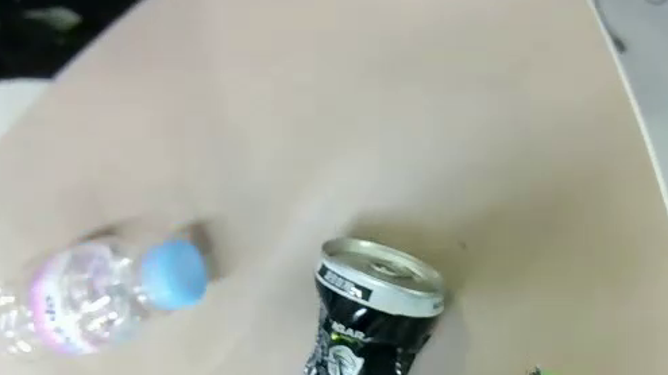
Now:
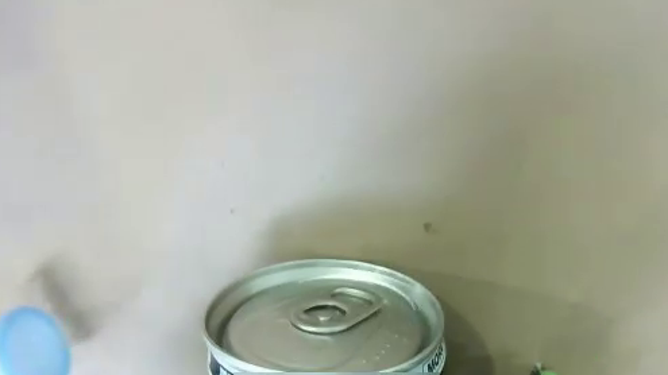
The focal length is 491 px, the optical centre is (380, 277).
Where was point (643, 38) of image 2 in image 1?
[600, 155]
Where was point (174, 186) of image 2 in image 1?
[317, 190]
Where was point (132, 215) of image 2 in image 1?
[283, 202]
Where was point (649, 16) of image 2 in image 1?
[606, 143]
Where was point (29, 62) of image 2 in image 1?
[234, 87]
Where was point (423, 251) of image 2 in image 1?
[456, 258]
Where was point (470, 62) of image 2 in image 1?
[501, 156]
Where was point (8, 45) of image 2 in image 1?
[220, 70]
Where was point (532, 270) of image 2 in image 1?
[518, 281]
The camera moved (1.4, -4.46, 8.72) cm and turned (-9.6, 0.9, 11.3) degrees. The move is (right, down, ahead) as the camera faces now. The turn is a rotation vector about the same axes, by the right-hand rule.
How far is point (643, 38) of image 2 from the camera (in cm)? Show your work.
In image 1: (600, 155)
Lens distortion: too large to triangulate
Estimated depth ≈ 9.9 cm
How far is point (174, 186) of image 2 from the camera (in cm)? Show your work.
In image 1: (317, 190)
Lens distortion: too large to triangulate
Estimated depth ≈ 12.8 cm
